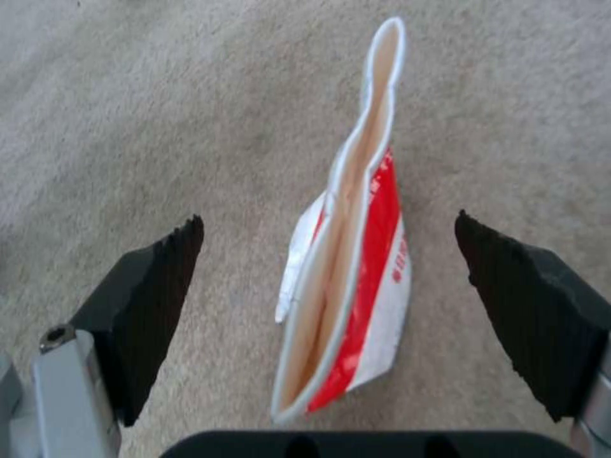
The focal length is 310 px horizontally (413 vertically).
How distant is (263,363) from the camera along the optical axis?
18.8 centimetres

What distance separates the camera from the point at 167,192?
11.39 inches

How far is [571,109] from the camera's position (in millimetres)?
216

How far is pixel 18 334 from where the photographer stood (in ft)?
0.811

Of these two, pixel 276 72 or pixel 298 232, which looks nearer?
pixel 298 232

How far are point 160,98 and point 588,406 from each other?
1.333ft

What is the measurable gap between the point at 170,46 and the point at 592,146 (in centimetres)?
45.2

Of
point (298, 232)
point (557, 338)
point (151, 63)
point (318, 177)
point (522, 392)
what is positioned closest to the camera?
point (557, 338)

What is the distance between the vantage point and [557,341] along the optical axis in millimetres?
77

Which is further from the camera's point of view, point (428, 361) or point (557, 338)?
point (428, 361)

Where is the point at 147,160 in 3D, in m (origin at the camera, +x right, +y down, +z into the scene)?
(-0.163, -0.054, 0.320)

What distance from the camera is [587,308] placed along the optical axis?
0.073m

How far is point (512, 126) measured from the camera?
0.221 metres

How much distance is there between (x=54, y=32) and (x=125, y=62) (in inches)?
8.62

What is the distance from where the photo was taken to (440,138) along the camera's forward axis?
9.18 inches

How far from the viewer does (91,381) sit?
64mm

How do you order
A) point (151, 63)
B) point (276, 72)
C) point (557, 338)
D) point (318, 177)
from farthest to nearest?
point (151, 63) > point (276, 72) > point (318, 177) > point (557, 338)

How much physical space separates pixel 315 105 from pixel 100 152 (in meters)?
0.246

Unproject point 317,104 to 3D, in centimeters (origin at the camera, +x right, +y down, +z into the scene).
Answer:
(1.1, -8.7, 28.6)

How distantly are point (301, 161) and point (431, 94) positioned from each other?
4.55 inches

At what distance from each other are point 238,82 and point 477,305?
28.3 cm

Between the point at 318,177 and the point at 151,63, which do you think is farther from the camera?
the point at 151,63

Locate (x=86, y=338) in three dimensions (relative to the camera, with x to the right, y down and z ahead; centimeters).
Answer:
(-4.8, 1.8, 6.8)
